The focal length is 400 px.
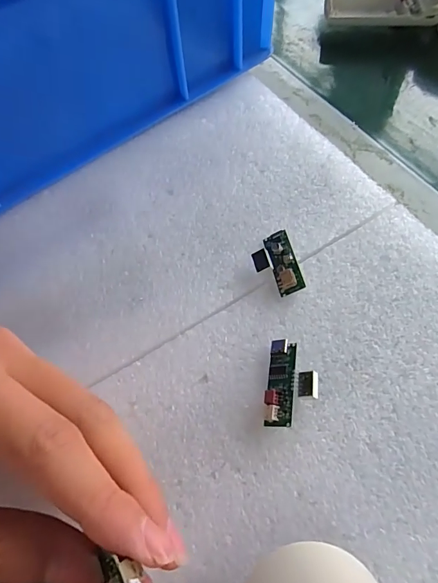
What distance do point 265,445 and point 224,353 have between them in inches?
1.81

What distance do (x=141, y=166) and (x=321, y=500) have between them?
0.212 metres

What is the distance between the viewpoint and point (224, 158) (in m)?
0.261

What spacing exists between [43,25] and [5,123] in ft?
0.219

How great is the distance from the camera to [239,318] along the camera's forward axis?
0.206 meters

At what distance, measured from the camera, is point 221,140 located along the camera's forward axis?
270 mm

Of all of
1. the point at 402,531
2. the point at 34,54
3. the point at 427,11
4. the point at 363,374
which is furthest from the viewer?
the point at 427,11

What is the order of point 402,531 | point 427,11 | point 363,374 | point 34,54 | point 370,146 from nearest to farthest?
point 402,531
point 363,374
point 34,54
point 370,146
point 427,11

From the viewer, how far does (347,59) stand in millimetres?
400

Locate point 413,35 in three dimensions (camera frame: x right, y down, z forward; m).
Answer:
(0.187, -0.246, 0.372)

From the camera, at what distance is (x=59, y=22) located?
20.2 cm

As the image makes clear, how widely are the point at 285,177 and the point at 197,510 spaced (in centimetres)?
18.9

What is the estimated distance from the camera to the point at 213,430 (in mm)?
182

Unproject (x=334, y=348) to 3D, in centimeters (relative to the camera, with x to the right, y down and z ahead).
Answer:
(5.7, 2.7, 19.7)

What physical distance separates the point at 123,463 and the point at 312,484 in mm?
85

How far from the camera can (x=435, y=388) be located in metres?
0.187

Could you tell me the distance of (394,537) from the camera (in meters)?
0.161

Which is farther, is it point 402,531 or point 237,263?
point 237,263

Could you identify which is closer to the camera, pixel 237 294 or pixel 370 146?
pixel 237 294

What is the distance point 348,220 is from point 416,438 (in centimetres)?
11.9

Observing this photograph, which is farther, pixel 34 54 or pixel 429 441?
pixel 34 54

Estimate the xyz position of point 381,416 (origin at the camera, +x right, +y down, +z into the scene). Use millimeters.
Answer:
(74, 56, 182)

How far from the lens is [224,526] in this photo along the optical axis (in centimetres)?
16.6
